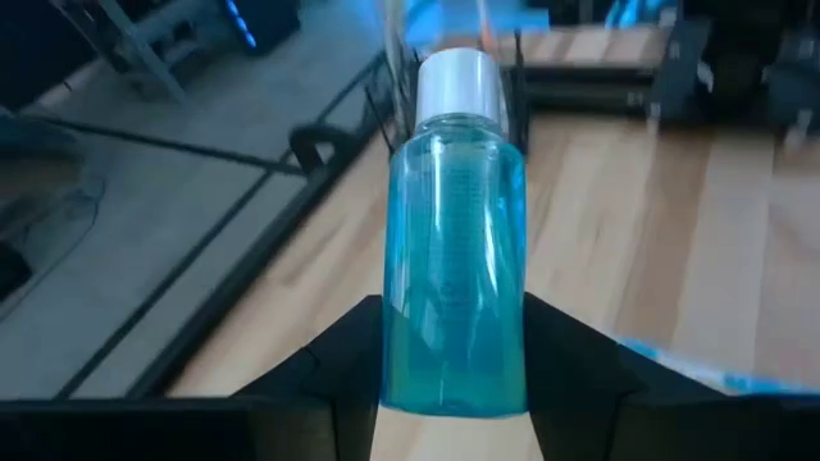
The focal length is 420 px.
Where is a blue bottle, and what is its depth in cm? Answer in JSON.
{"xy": [456, 256], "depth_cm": 9.3}
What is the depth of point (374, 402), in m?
0.09
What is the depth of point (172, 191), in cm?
226.3
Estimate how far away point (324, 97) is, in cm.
248.1
